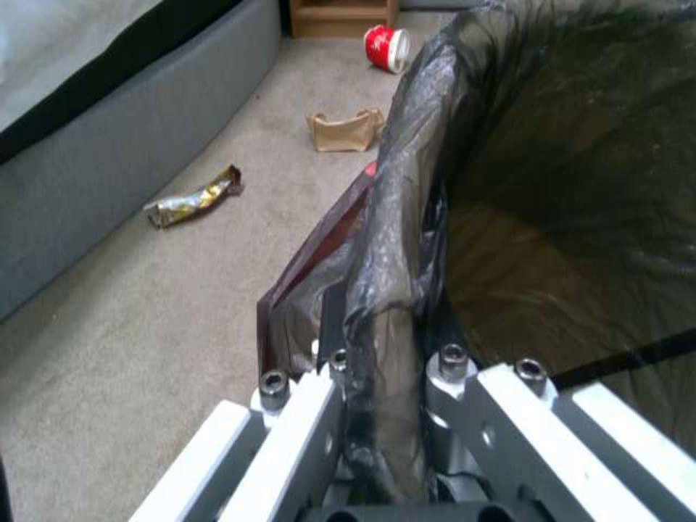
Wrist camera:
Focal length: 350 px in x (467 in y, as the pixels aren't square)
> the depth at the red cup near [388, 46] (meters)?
The camera is 1.080 m from the red cup near [388, 46].
